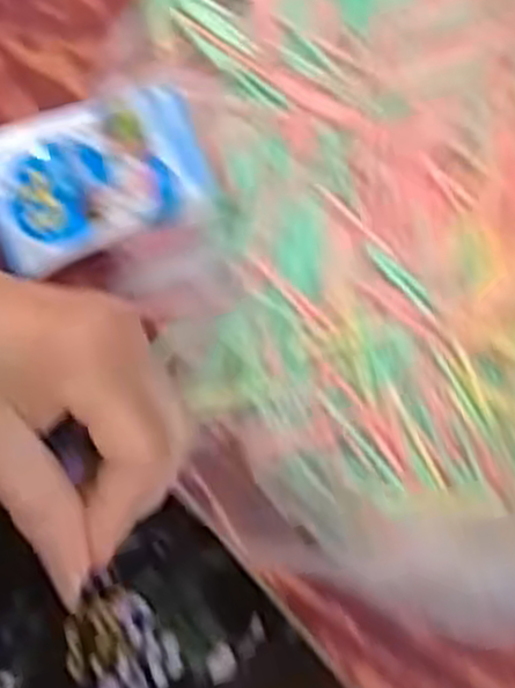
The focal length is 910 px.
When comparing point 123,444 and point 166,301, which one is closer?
point 123,444

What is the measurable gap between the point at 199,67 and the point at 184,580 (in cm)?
28.2

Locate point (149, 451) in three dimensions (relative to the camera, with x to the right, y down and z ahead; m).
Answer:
(-0.034, 0.033, 0.300)

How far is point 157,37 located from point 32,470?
0.30 meters

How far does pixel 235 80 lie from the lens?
49.7 centimetres

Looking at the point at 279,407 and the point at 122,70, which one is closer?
the point at 279,407

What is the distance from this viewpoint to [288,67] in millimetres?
489

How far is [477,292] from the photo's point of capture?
45.3cm

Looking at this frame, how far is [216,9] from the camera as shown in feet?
1.66

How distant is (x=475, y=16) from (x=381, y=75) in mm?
60

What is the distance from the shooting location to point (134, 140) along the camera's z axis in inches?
18.67

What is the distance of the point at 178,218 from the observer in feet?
1.54

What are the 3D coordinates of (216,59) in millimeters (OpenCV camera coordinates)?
(-24, -162, 502)

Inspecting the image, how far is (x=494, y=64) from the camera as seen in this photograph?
45.9 centimetres

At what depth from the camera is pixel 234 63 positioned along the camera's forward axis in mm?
499

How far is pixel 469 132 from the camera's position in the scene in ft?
1.50

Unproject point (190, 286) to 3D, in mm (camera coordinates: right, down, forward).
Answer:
(-34, -30, 464)

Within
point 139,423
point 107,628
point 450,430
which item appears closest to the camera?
point 139,423

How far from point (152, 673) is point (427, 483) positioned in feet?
0.59

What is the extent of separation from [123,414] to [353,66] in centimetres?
26.9

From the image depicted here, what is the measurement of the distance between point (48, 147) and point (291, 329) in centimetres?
16.0

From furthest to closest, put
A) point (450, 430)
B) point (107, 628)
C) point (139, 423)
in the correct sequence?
point (107, 628)
point (450, 430)
point (139, 423)

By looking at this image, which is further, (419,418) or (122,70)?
(122,70)
